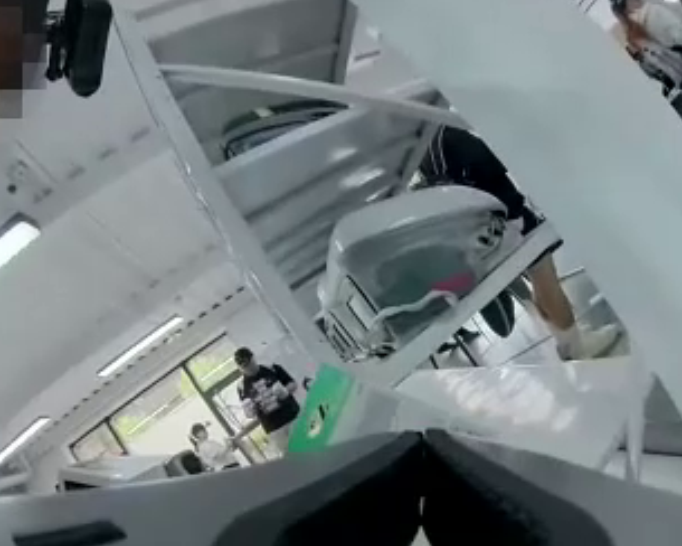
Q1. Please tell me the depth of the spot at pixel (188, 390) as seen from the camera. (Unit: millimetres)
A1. 4965 mm

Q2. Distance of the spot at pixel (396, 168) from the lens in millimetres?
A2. 1063 mm

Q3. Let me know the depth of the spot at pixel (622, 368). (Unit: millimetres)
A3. 631 mm

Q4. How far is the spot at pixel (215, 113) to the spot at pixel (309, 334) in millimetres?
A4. 841 mm

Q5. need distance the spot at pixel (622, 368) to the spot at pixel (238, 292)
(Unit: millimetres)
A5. 5097 mm

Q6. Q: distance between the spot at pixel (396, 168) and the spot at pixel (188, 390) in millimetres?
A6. 5061 mm

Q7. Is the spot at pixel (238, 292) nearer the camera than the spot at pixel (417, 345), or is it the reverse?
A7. the spot at pixel (417, 345)

